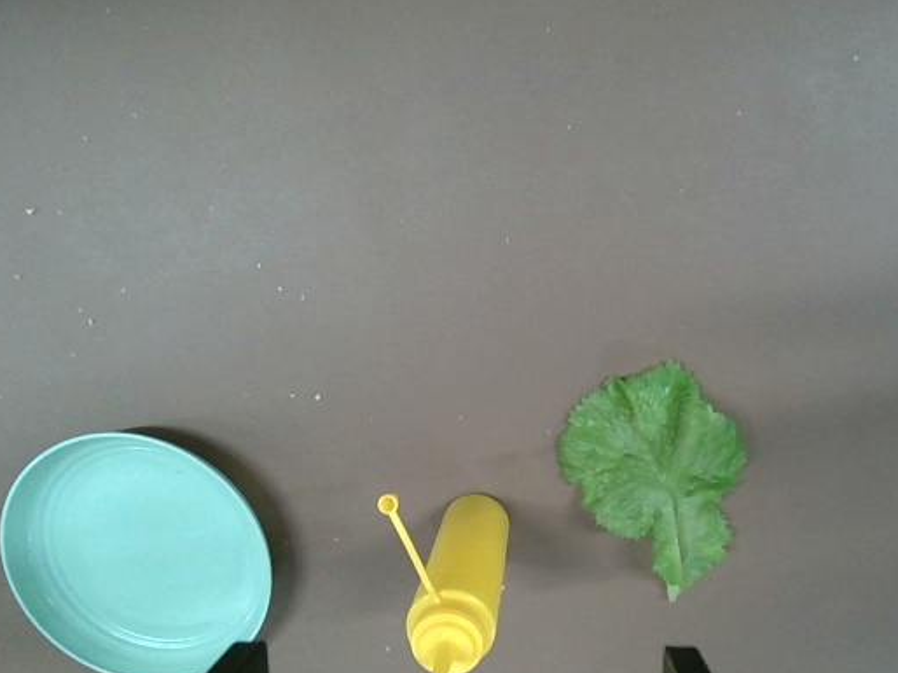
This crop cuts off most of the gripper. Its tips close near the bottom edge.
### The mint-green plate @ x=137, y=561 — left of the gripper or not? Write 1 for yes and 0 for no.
1

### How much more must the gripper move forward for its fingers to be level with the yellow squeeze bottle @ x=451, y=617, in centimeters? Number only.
17

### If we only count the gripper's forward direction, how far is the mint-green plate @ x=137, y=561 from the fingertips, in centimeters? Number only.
33

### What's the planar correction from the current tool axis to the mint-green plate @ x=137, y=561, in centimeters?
27 left, 9 down

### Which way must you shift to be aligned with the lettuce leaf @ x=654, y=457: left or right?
right

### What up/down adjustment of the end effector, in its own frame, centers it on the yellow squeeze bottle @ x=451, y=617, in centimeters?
6 down

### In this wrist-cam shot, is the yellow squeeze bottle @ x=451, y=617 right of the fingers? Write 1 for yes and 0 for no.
0

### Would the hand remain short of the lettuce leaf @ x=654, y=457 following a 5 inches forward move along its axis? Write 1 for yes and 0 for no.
1

